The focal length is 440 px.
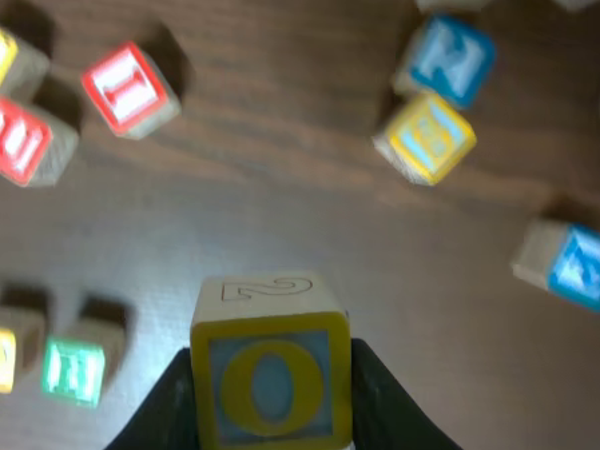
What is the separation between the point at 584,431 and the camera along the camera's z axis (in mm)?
260

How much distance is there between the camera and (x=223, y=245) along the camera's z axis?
23.3 cm

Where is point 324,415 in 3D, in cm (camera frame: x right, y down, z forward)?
(0.4, 3.5, 8.1)

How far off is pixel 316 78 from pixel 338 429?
0.18 m

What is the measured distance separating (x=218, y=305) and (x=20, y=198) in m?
0.20

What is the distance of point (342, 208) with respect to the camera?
0.768ft

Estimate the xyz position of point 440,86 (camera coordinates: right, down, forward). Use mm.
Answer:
(62, -62, 198)

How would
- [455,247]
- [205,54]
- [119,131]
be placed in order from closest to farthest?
1. [119,131]
2. [205,54]
3. [455,247]

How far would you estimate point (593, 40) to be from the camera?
0.756 feet

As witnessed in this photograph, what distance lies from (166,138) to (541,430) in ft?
0.88

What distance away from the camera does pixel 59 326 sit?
0.23m

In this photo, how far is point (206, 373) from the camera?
0.255 ft

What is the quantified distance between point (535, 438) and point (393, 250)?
139 mm

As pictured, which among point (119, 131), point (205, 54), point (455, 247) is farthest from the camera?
point (455, 247)

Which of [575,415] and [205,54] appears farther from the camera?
[575,415]

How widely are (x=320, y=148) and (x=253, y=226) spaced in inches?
2.13

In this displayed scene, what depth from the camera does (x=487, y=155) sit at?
9.25 inches

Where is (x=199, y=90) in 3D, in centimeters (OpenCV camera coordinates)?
(-5.2, -7.0, 22.1)

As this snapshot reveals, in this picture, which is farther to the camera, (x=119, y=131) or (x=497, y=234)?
(x=497, y=234)

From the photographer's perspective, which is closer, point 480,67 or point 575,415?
point 480,67

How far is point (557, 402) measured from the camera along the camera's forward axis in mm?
256

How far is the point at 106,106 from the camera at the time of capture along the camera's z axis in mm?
190

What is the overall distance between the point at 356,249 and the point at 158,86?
12.9cm
